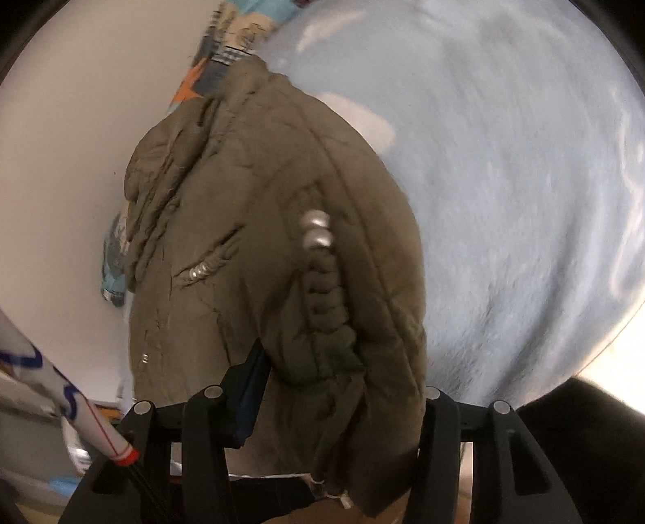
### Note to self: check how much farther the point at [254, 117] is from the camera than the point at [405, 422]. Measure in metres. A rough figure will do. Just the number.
0.11

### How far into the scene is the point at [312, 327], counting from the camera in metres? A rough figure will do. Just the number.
0.10

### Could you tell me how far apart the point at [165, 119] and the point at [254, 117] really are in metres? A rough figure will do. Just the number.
0.29

